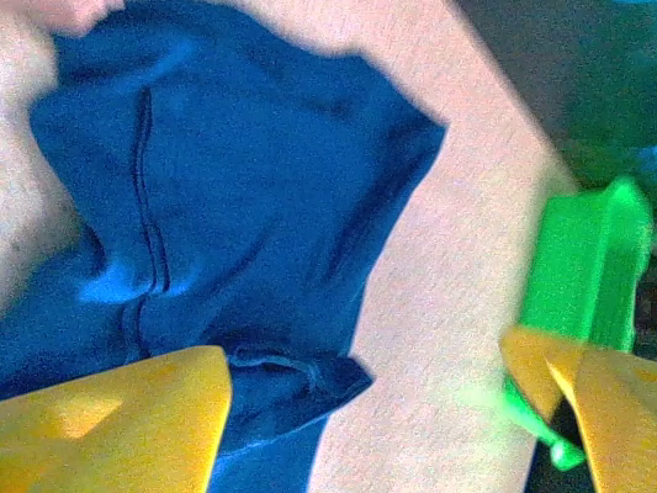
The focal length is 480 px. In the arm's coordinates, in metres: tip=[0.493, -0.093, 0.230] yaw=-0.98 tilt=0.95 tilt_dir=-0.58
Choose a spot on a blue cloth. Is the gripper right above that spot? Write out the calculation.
Blue cloth: pixel (242, 169)
Where the gripper would land: (42, 225)
Gap right in the image: about 0.100 m
Gap up in the image: about 0.021 m
Image right, in the arm's axes = (cos(yaw), sin(yaw)) = (cos(-0.98), sin(-0.98)) = (0.557, -0.830)
Image up, in the arm's axes = (-sin(yaw), cos(yaw)) = (0.830, 0.557)
Move = gap right * image right + gap up * image up = 0.100 * (0.557, -0.830) + 0.021 * (0.830, 0.557) = (0.073, -0.071) m
Goal = tip + move = (0.493, -0.093) + (0.073, -0.071) = (0.566, -0.164) m
Distance to move = sqrt(0.073^2 + (-0.071)^2) = 0.102 m
Lined up (within 0.02 m)? 0.102 >= 0.02, so no
